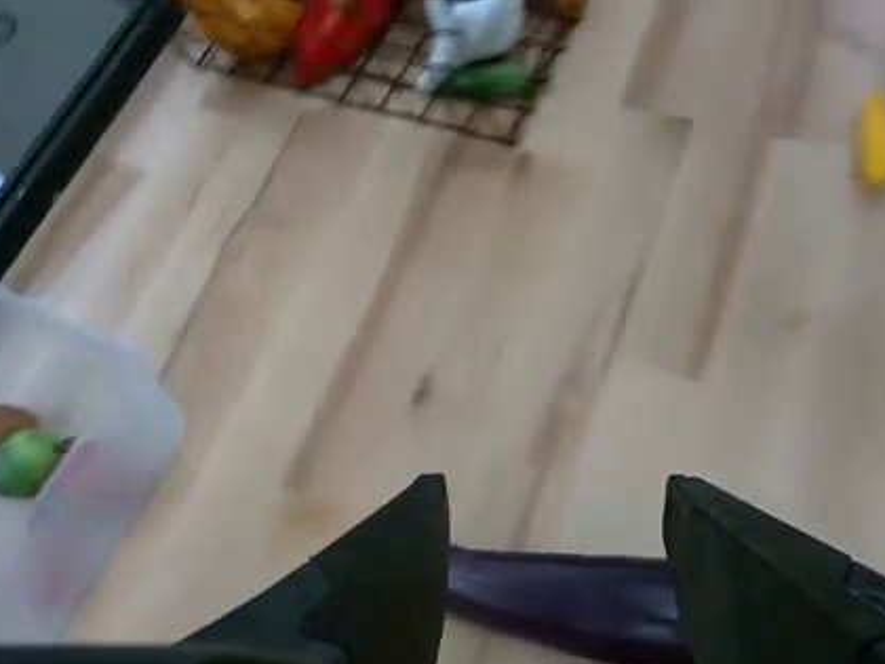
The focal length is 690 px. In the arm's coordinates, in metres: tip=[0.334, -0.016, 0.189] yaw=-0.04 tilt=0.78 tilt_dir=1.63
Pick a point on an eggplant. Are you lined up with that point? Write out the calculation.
Eggplant: pixel (578, 599)
Where the gripper would land if it went straight down: (570, 613)
Error right in the image ≈ 0.003 m
Error up in the image ≈ 0.005 m
Image right, in the arm's axes = (cos(yaw), sin(yaw)) = (cos(-0.04), sin(-0.04)) = (0.999, -0.040)
Image up, in the arm's axes = (-sin(yaw), cos(yaw)) = (0.040, 0.999)
Move = error right × image right + error up × image up = 0.003 × (0.999, -0.040) + 0.005 × (0.040, 0.999) = (0.003, 0.005) m
Target = tip + move = (0.334, -0.016) + (0.003, 0.005) = (0.337, -0.011) m
Length of the move = √(0.003² + 0.005²) = 0.006 m
Lined up (within 0.02 m)? 0.006 < 0.02, so yes
